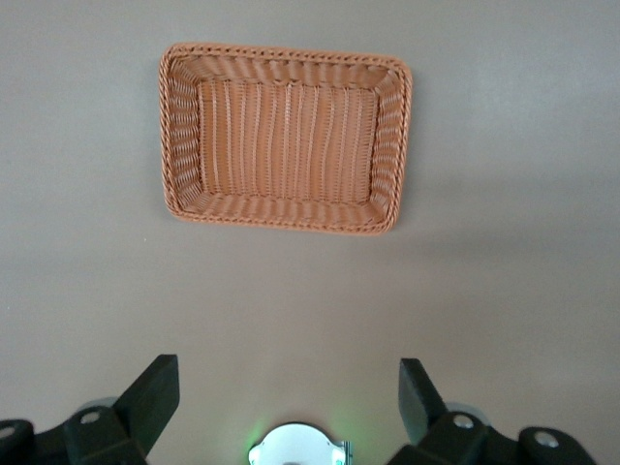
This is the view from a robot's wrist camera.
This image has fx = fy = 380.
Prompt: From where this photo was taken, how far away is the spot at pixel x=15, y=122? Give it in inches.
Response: 23.0 inches

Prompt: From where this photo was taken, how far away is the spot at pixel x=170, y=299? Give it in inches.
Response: 25.7 inches

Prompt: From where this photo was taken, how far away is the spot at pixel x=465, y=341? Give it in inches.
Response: 25.8 inches

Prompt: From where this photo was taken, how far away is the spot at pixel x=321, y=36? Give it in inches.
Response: 21.4 inches

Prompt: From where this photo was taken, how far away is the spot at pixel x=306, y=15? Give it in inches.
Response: 21.1 inches

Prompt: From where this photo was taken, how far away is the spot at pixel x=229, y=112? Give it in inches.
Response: 22.5 inches

